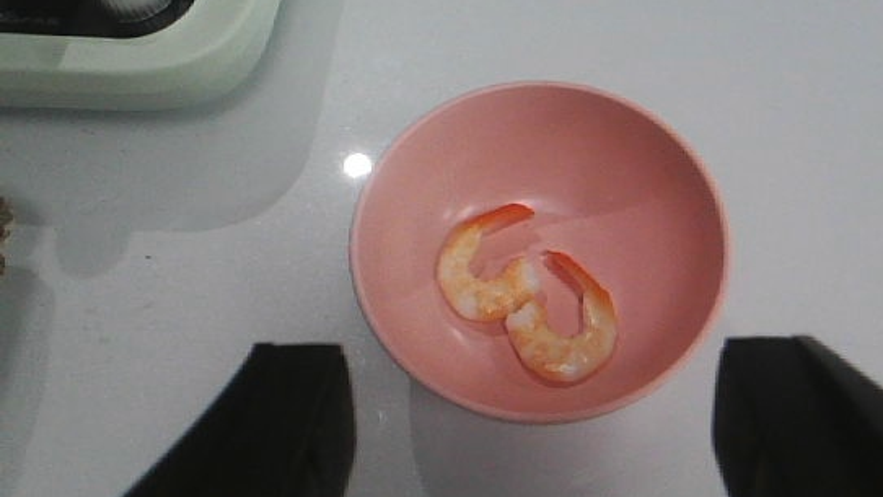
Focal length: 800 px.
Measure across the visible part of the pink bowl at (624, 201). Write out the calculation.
Real span ~ 13.3 cm
Edges: (351, 252), (727, 252)
Span in pixels = 727 - 351 = 376 px
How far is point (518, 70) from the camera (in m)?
0.40
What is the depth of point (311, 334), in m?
0.33
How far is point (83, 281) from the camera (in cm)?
34.2
